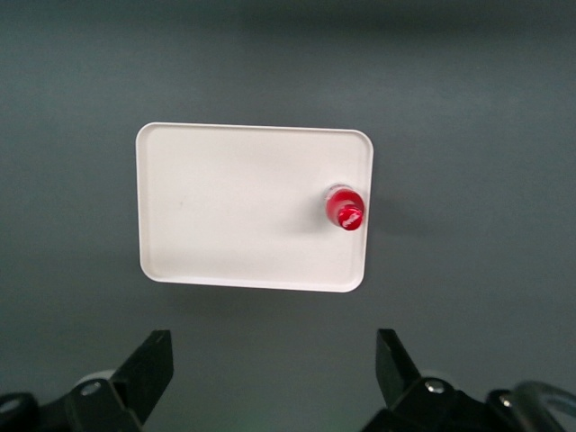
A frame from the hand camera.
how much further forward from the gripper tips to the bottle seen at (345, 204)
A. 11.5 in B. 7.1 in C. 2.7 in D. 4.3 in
A. 11.5 in
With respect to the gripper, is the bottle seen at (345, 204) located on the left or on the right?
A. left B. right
B. right
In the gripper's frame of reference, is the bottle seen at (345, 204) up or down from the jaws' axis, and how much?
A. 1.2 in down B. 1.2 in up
B. 1.2 in up
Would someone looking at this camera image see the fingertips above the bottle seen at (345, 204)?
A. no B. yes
A. no
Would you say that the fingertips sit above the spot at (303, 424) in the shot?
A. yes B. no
A. yes
